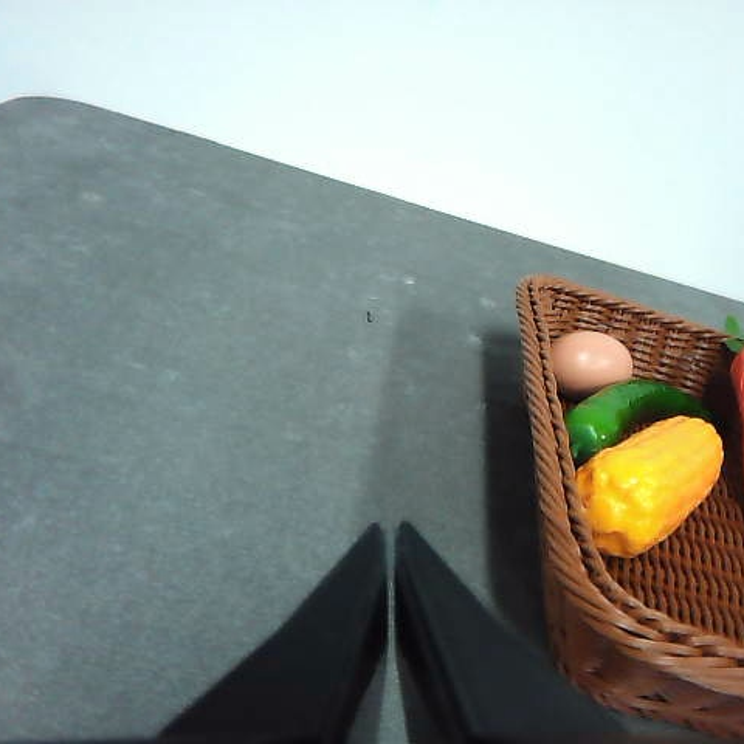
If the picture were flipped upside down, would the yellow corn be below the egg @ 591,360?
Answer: no
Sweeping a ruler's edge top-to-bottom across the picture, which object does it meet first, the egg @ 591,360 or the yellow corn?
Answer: the egg
